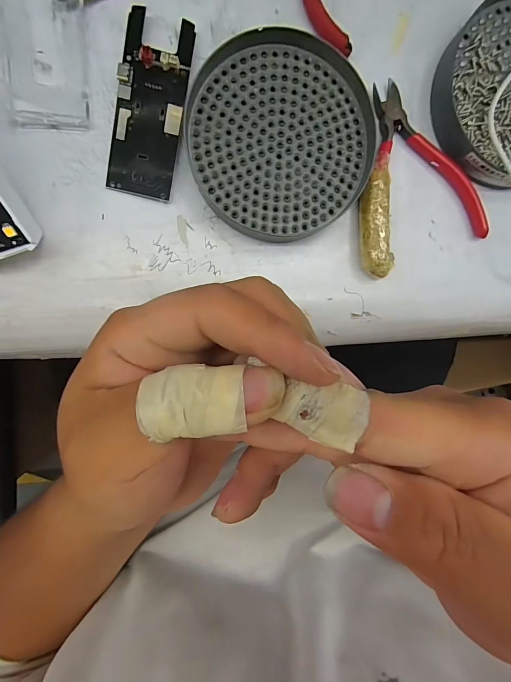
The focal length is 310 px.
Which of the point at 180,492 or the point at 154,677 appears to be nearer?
the point at 180,492

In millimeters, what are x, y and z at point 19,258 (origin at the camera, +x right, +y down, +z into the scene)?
(-147, -51, 196)

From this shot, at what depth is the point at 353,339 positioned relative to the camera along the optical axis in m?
0.230

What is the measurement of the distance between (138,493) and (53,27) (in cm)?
25.9

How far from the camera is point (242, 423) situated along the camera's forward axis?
87 mm

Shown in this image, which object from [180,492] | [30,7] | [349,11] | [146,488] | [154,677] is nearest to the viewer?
[146,488]

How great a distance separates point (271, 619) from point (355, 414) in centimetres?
17.6

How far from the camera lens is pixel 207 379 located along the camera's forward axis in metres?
0.090

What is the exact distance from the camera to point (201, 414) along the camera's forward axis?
0.284ft

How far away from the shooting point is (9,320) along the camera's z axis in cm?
20.5

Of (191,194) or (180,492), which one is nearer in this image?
(180,492)

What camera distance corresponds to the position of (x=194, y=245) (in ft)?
0.679

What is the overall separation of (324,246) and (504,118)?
0.141m

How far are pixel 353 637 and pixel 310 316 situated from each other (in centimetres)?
18.5

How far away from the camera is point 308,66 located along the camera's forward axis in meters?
0.193

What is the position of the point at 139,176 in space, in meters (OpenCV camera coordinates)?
(-0.072, -0.102, 0.194)

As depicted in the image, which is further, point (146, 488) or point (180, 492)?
point (180, 492)

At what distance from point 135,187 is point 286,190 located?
9.5 centimetres

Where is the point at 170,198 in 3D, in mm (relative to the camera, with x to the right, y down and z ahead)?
(-54, -91, 201)

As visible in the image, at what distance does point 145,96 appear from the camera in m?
0.188

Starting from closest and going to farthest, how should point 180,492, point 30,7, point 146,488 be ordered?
1. point 146,488
2. point 180,492
3. point 30,7

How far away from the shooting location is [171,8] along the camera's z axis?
0.625 feet

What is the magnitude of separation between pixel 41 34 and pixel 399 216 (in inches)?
9.66
